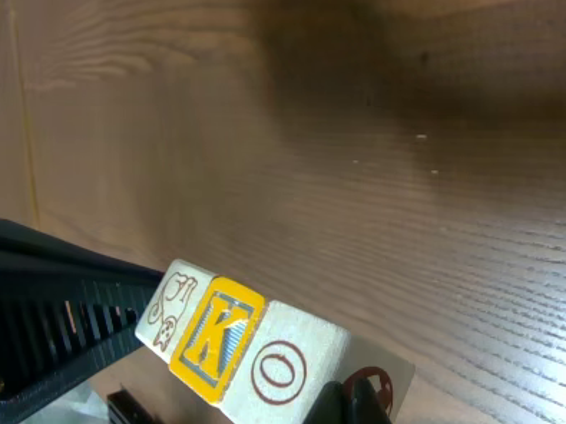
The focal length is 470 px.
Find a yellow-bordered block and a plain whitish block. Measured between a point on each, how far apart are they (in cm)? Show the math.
Yellow-bordered block: pixel (227, 318), depth ≈ 13.1 cm
Plain whitish block: pixel (178, 292), depth ≈ 15.1 cm
Gap in the image plane ≈ 2.1 cm
Depth gap = 15.1 − 13.1 = 2.0 cm
Total distance = √(gap in the image plane² + depth gap²) = √(2.1² + 2.0²) = 2.9 cm
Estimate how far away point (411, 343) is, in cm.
24.3
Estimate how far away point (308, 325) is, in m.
0.11
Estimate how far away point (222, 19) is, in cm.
32.9
